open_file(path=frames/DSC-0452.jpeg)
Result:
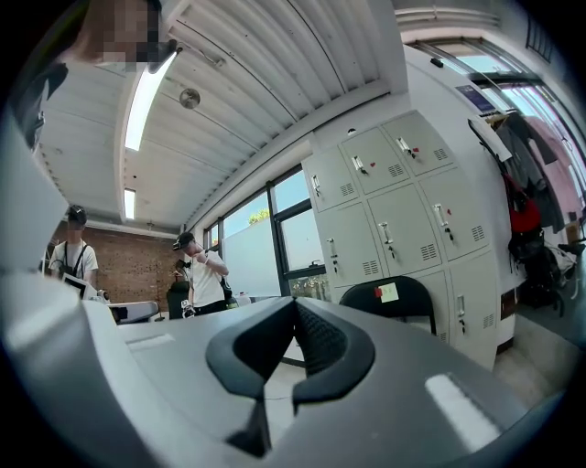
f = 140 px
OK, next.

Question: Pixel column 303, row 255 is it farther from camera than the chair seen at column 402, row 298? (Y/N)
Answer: Y

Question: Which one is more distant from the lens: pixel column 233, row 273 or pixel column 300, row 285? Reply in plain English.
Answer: Of pixel column 233, row 273 and pixel column 300, row 285, the one sitting further away is pixel column 233, row 273.

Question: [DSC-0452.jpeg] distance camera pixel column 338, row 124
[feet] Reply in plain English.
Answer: The range from the camera to pixel column 338, row 124 is 4.4 ft.

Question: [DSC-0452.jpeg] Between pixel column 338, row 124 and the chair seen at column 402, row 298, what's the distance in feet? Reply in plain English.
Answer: Measured in 3D, the distance from pixel column 338, row 124 to the chair seen at column 402, row 298 is 5.8 ft.

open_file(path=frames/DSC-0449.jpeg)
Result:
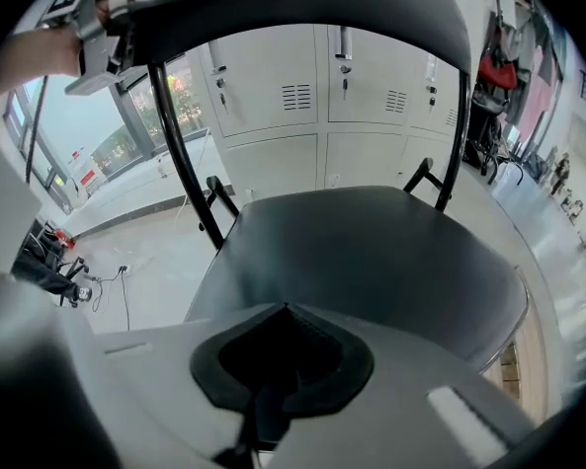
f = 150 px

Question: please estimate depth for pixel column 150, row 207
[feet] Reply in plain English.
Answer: The distance from the camera to pixel column 150, row 207 is 3.0 ft.

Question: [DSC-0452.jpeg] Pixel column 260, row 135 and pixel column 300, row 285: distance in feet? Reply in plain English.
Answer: The actual distance between pixel column 260, row 135 and pixel column 300, row 285 is close to 6.8 ft.

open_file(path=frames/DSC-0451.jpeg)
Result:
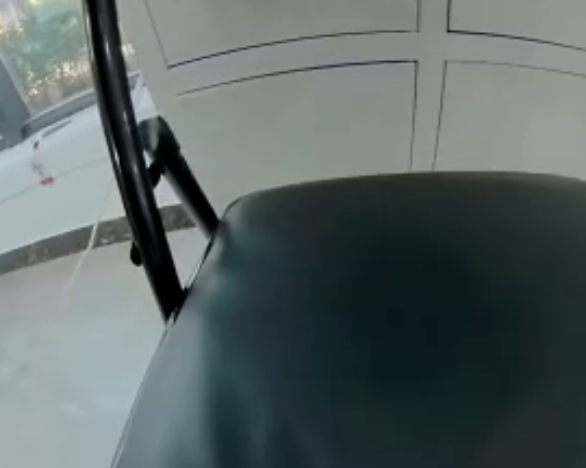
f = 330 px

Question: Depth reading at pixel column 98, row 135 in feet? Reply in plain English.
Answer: From the lens, pixel column 98, row 135 is about 2.9 ft away.

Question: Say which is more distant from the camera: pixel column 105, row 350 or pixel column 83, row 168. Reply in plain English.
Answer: Out of pixel column 105, row 350 and pixel column 83, row 168, the one further from the camera is pixel column 83, row 168.

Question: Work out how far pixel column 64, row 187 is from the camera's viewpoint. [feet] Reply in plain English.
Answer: Pixel column 64, row 187 has a depth from the camera of 3.1 ft.

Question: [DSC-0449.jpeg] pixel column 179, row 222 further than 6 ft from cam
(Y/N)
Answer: N

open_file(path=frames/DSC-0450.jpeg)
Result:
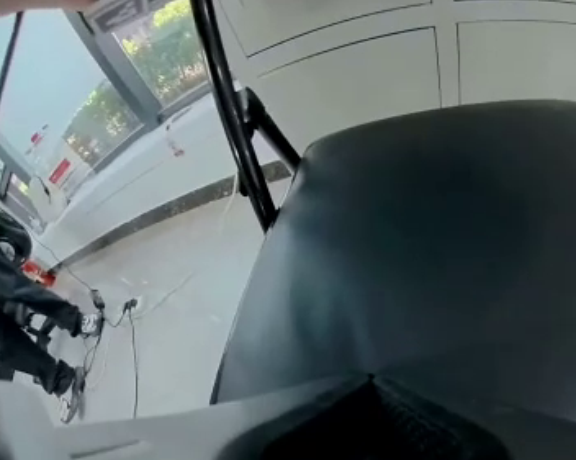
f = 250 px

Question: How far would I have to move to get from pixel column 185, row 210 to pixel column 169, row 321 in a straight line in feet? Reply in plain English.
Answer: Measured in 3D, the distance from pixel column 185, row 210 to pixel column 169, row 321 is 1.9 ft.

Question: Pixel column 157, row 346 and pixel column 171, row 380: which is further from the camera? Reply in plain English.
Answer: As for pixel column 157, row 346 and pixel column 171, row 380, the farther away is pixel column 157, row 346.

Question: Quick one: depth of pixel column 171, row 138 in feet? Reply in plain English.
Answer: In this image, the depth of pixel column 171, row 138 is roughly 3.4 ft.

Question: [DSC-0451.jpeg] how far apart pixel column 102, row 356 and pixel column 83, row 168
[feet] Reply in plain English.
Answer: The Euclidean distance from pixel column 102, row 356 to pixel column 83, row 168 measures 1.8 ft.

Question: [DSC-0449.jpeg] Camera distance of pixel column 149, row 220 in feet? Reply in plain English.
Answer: The distance between the lens and pixel column 149, row 220 is 2.9 ft.

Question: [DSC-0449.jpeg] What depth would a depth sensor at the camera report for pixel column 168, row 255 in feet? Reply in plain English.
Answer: Looking through the camera, pixel column 168, row 255 is about 2.4 ft away.

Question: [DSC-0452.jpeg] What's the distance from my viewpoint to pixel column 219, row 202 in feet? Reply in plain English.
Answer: Seen from the camera, pixel column 219, row 202 lies at a depth of 8.4 ft.

